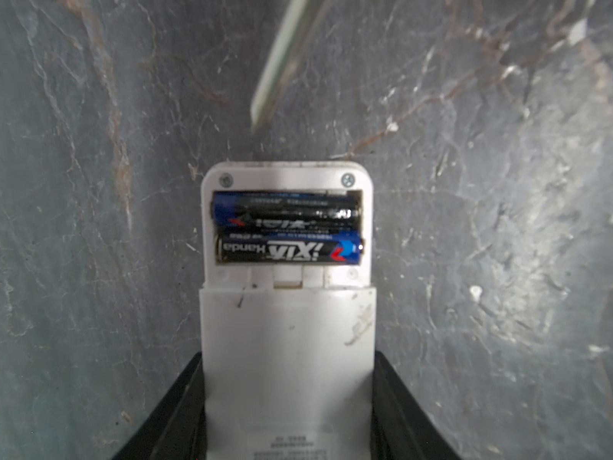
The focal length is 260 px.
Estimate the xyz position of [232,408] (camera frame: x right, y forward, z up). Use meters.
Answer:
(-0.024, 0.082, -0.053)

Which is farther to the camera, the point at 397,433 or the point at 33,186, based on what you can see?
the point at 33,186

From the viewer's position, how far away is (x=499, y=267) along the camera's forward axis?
86 millimetres

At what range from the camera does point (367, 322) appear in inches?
3.23

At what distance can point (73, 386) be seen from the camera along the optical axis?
6.01 inches

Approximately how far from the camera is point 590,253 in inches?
3.16

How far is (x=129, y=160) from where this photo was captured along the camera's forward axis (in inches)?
4.42

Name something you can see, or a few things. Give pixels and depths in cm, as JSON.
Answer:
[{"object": "white remote", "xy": [287, 318], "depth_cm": 8.0}]

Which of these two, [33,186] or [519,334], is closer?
[519,334]

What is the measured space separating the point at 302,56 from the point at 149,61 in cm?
6.7

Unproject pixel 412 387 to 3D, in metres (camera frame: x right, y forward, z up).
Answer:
(0.039, 0.100, -0.055)

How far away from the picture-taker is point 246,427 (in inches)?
3.26

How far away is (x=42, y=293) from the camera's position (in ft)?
0.47

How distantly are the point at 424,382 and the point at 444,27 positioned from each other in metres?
0.11

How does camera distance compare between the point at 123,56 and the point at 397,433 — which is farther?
the point at 123,56

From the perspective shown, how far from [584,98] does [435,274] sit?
5.9cm

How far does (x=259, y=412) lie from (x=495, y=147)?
105mm

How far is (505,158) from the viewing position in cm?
8.1
